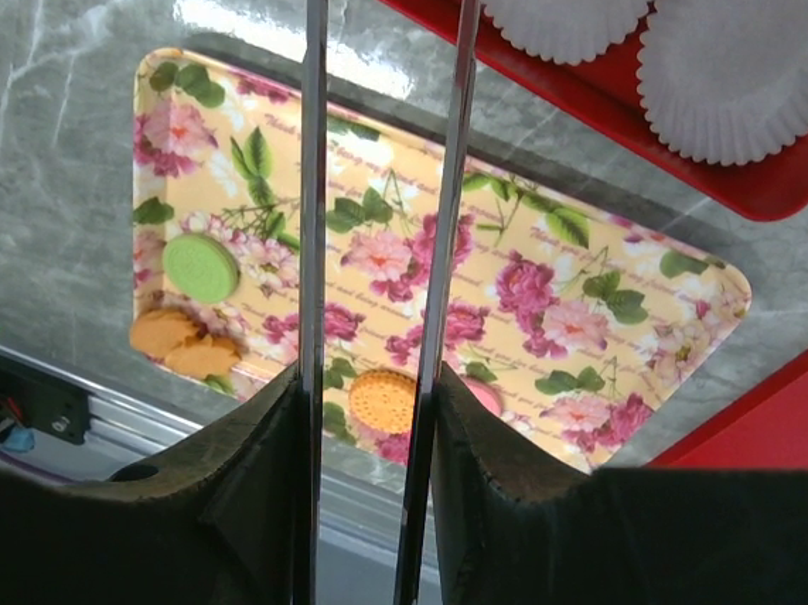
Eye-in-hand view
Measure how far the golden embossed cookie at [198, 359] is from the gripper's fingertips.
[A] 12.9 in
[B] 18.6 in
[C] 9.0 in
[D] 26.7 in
[C]
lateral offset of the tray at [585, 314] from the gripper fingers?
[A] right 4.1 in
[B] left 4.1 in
[A]
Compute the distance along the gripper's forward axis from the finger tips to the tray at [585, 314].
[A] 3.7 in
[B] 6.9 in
[A]
